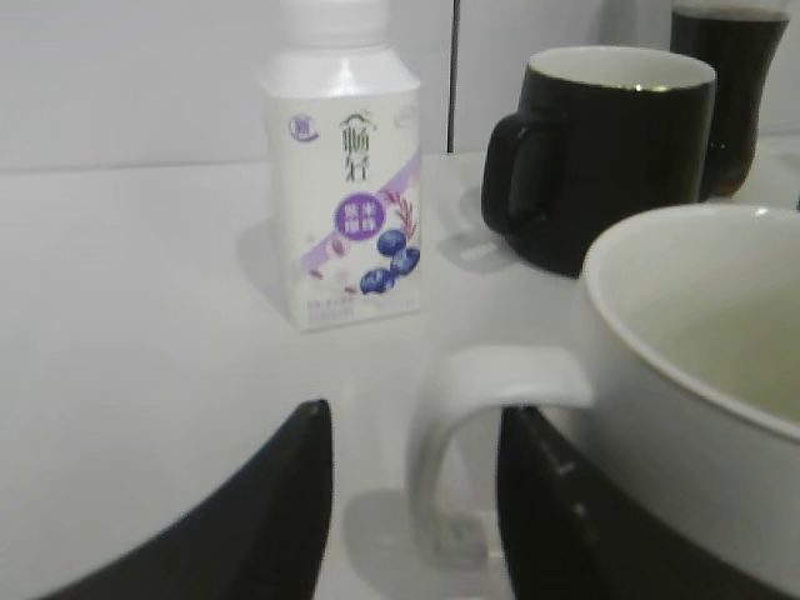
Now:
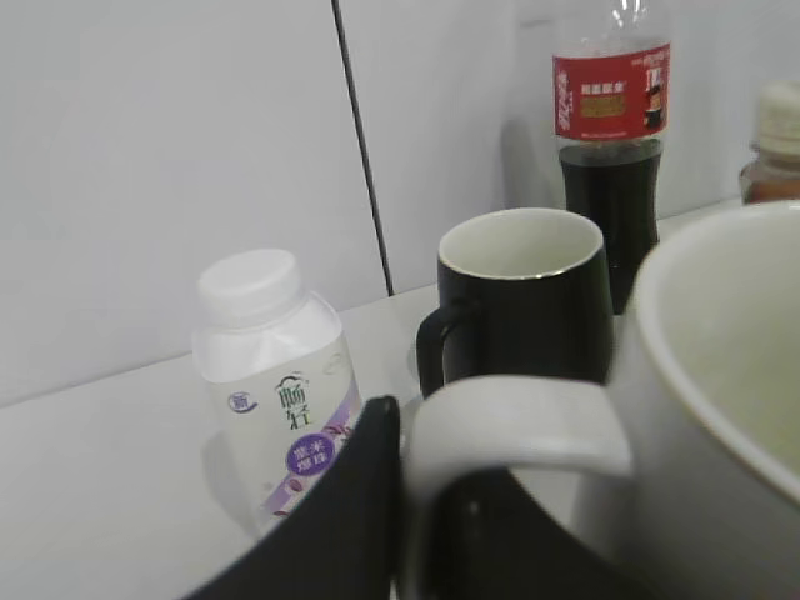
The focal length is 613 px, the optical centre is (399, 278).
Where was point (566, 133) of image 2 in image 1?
out of view
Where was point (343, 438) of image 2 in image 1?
[396, 209]
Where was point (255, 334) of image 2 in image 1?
[331, 58]
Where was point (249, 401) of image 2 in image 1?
[311, 129]
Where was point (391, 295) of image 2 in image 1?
[451, 152]
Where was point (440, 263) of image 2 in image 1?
[529, 70]
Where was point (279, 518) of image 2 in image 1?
[313, 279]
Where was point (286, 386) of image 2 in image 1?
[352, 126]
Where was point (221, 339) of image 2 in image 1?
[293, 58]
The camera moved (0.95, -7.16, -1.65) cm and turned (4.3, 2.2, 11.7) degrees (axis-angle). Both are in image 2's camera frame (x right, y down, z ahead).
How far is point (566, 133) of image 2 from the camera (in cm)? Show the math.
Match in image 1: out of view, so can't triangulate
Depth by eye ≈ 35.0 cm
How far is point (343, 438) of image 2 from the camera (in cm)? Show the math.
Match in image 1: (396, 209)
Lens distortion: small
With the camera's turn undone = (396, 209) rotated by (-4.3, -2.2, -11.7) degrees = (363, 259)
Parallax in y = 259 − 438 = -179 px
Pixels from centre = 259 − 278 = -19 px
Depth = (focal length × move down − pixels from centre × move ahead) ÷ parallax = (613 × (-7.16) − (-19) × (-1.65)) ÷ (-179) = (-4389.08 − 31.35) ÷ (-179) = -4420.43 ÷ (-179) = 24.7 cm
